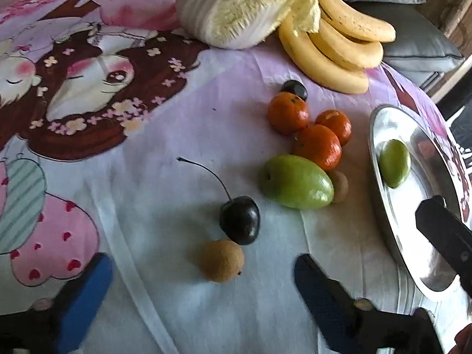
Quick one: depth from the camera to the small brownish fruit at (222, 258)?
roughly 12.6 cm
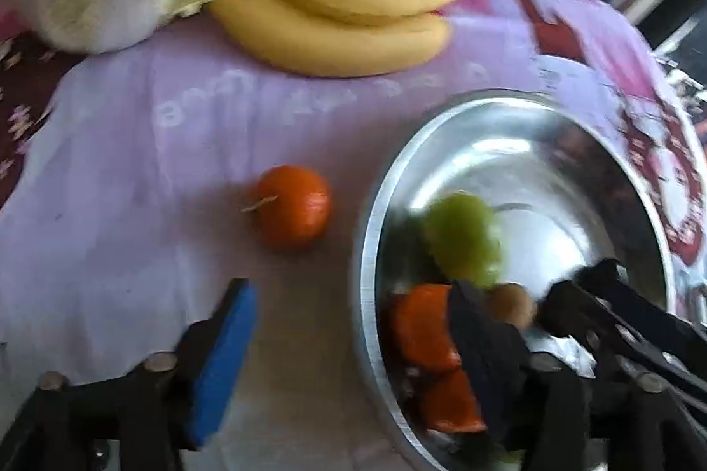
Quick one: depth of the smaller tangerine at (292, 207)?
roughly 15.8 cm
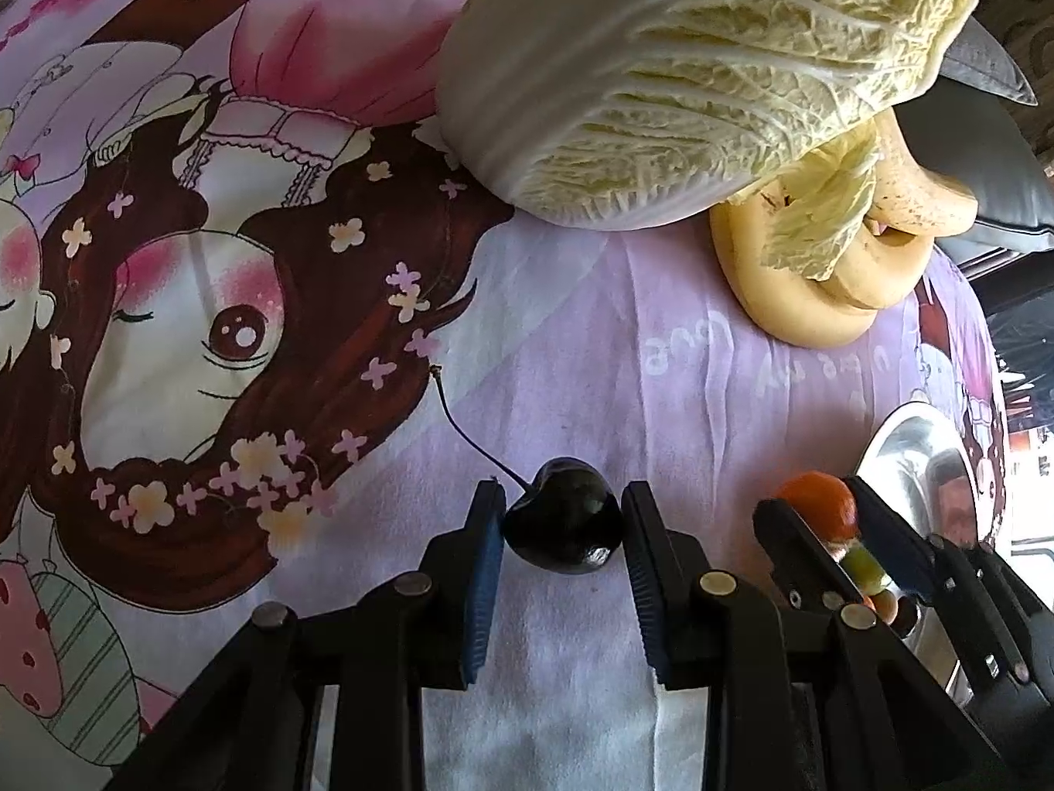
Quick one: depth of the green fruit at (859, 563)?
roughly 18.7 cm
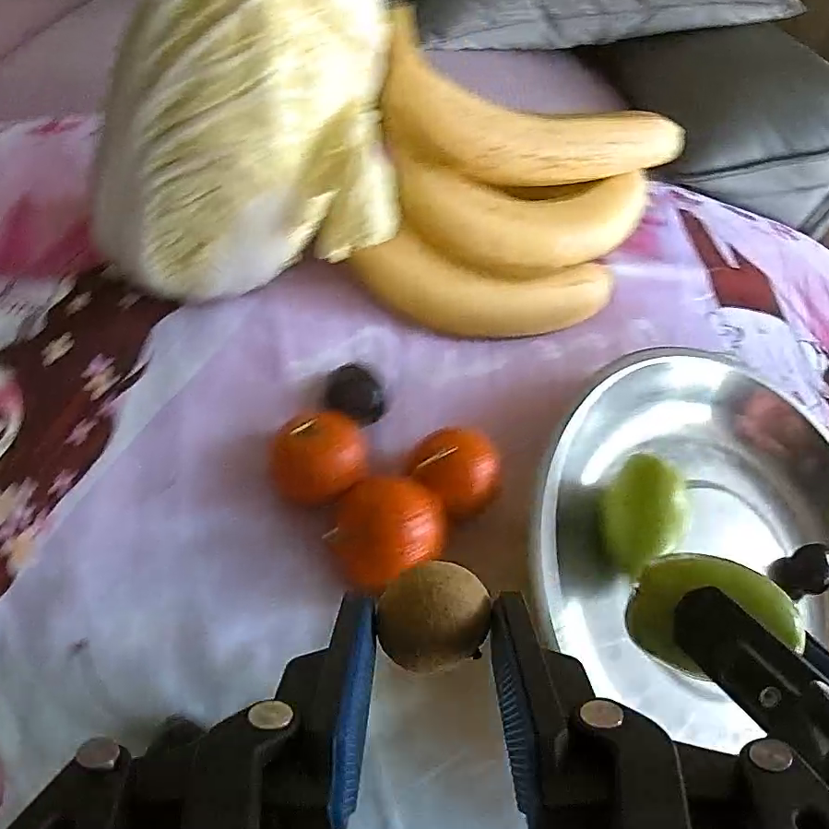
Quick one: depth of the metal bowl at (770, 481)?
roughly 28.5 cm
